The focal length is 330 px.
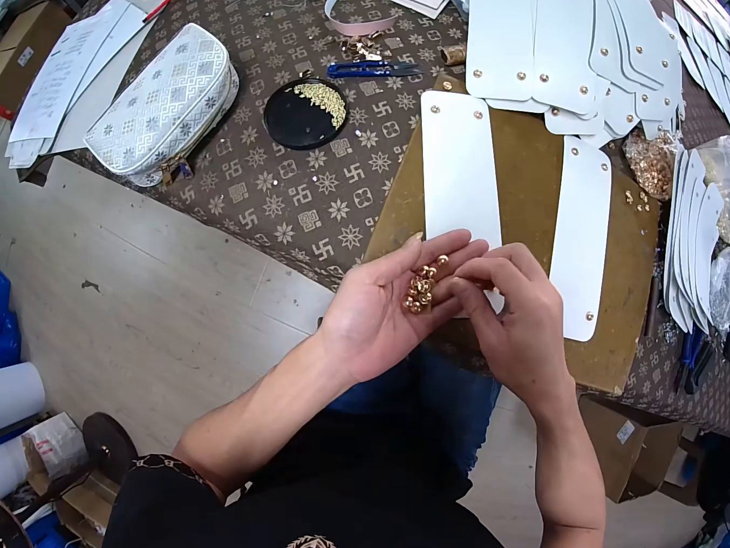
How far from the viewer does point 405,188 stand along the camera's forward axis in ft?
1.149

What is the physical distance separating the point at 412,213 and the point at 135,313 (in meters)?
1.188

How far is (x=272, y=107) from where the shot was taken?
1.165ft

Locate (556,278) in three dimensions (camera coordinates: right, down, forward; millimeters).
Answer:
(225, 4, 344)

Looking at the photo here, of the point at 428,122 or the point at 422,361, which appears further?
the point at 422,361

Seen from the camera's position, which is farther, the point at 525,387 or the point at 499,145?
the point at 499,145

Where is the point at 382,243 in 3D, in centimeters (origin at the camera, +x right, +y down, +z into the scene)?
(1.8, -3.2, 34.5)

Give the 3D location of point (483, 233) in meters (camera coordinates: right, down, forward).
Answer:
(0.129, -0.045, 0.345)

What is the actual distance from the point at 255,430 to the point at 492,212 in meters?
0.339

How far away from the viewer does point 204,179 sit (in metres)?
0.355

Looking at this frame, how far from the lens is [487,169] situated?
0.351 meters

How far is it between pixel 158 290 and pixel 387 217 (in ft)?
3.524

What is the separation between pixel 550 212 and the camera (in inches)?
13.87

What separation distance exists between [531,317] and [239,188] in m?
0.328

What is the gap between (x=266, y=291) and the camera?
1.065m

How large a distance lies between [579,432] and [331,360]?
9.80 inches

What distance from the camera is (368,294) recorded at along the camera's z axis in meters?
0.261

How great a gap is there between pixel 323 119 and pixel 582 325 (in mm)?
399

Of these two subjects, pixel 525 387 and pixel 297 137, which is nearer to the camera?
pixel 525 387

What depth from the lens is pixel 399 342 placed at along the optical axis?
0.283 metres

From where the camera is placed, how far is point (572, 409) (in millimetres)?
243
